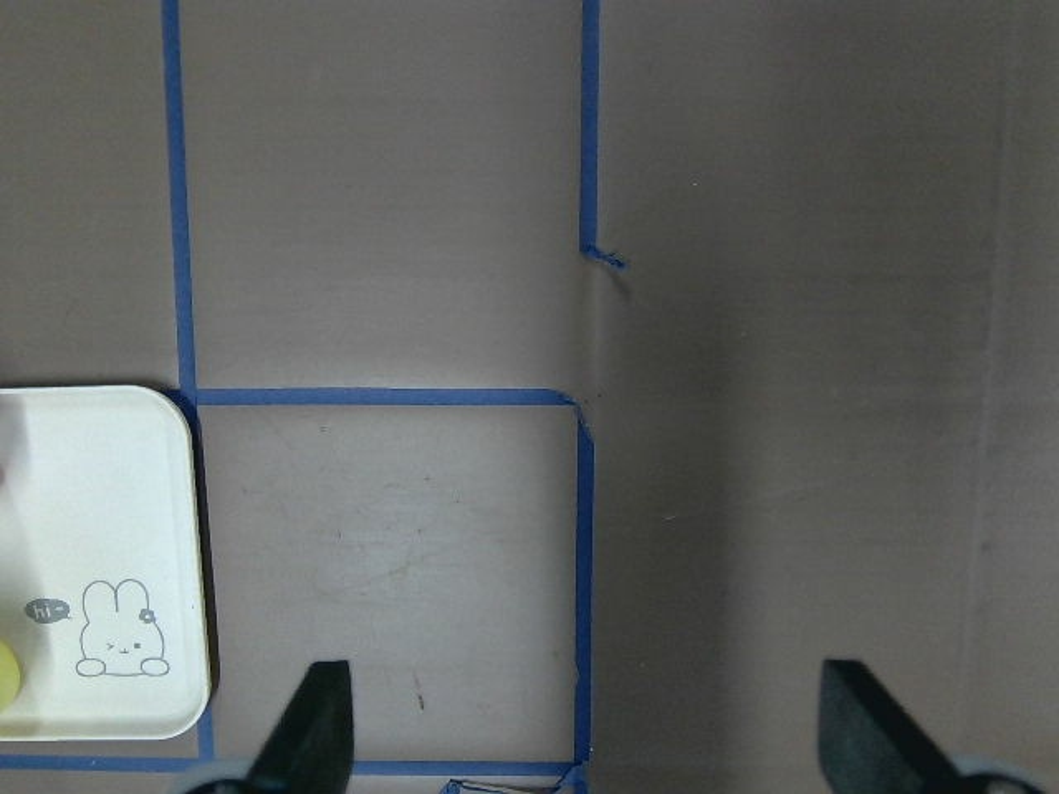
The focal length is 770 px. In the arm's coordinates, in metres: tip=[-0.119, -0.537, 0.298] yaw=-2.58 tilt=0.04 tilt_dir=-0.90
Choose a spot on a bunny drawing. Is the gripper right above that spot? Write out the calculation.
Bunny drawing: at (123, 644)
Spot straight below the gripper: (561, 459)
Offset right in the picture ≈ -0.277 m
Offset up in the picture ≈ -0.112 m
Picture right, in the arm's axes = (cos(yaw), sin(yaw)) = (cos(-2.58), sin(-2.58)) = (-0.846, -0.533)
Picture up, in the arm's axes = (-sin(yaw), cos(yaw)) = (0.533, -0.846)
Move = offset right * picture right + offset up * picture up = -0.277 * (-0.846, -0.533) + (-0.112) * (0.533, -0.846) = (0.175, 0.242) m
New position = tip + move = (-0.119, -0.537) + (0.175, 0.242) = (0.056, -0.295) m
Length of the move = sqrt(0.175^2 + 0.242^2) = 0.299 m
Lined up (within 0.02 m)? 0.299 >= 0.02, so no
